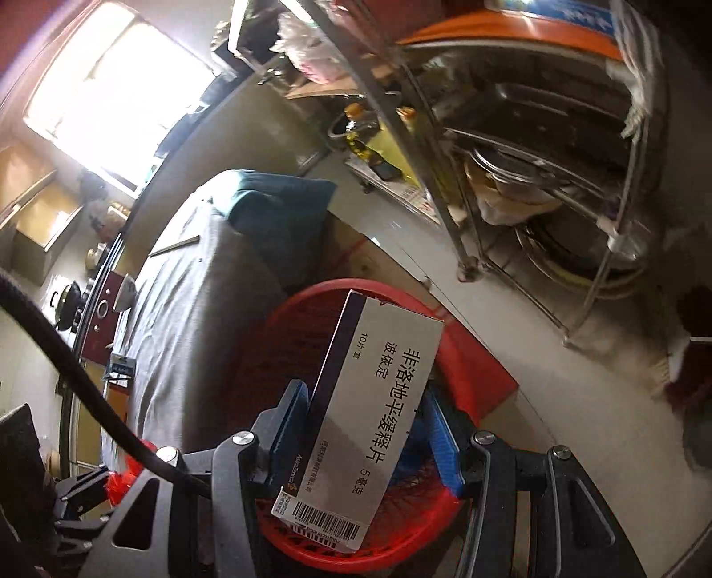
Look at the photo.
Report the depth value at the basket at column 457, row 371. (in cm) 16 cm
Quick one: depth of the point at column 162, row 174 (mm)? 1133 mm
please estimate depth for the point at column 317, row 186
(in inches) 19 in
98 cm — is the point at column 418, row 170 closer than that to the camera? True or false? True
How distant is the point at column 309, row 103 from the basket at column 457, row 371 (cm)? 115 cm
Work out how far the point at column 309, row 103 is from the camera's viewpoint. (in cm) 85 cm
